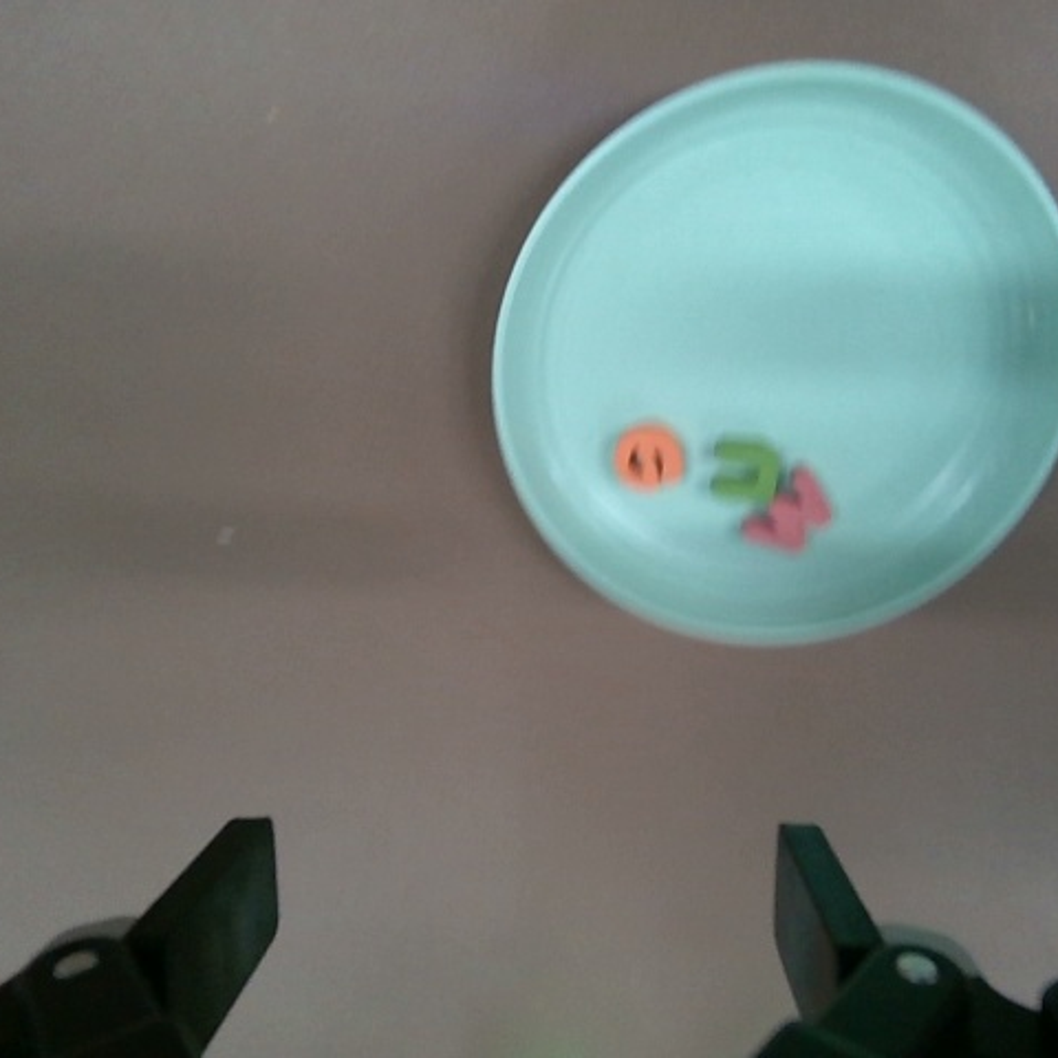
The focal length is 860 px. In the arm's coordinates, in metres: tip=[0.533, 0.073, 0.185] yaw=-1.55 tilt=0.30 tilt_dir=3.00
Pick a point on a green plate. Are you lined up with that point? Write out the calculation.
Green plate: at (847, 265)
Going straight down, the gripper lands at: (579, 503)
Error right in the picture ≈ 0.093 m
Error up in the picture ≈ 0.086 m
Picture right, in the arm's axes = (cos(yaw), sin(yaw)) = (cos(-1.55), sin(-1.55)) = (0.021, -1.000)
Picture up, in the arm's axes = (-sin(yaw), cos(yaw)) = (1.000, 0.021)
Move = error right × picture right + error up × picture up = 0.093 × (0.021, -1.000) + 0.086 × (1.000, 0.021) = (0.088, -0.091) m
New position = tip + move = (0.533, 0.073) + (0.088, -0.091) = (0.621, -0.018) m
Length of the move = √(0.088² + (-0.091)²) = 0.127 m
Lined up (within 0.02 m)? 0.127 ≥ 0.02, so no
